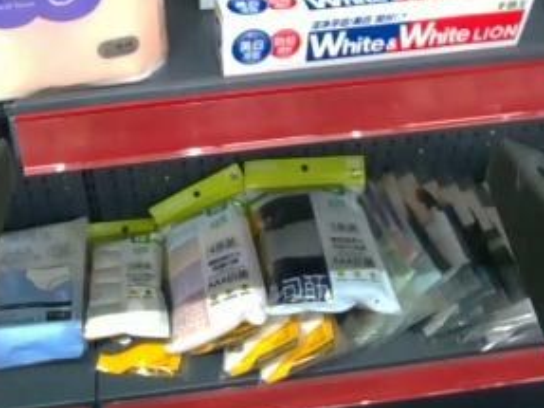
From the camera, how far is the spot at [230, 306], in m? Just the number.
0.697
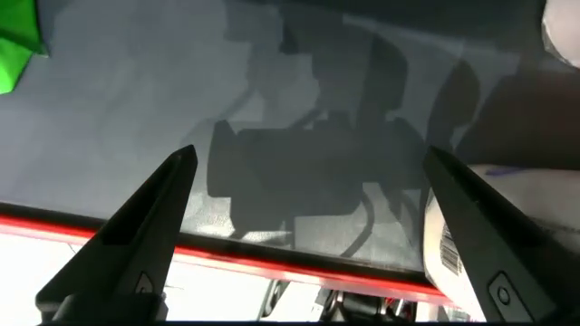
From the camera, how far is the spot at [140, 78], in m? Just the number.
0.158
